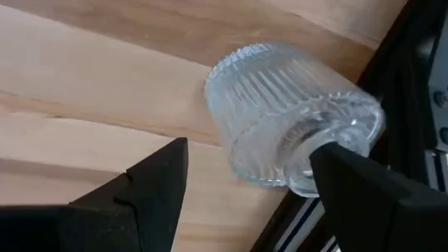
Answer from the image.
- left or right from the fingertips to the black frame rail at column 445, row 59: Right.
- the black frame rail at column 445, row 59 along-axis offset from fingertips: 59 millimeters.
- Cam-frame fingertip up/down to face the black frame rail at column 445, row 59: Up.
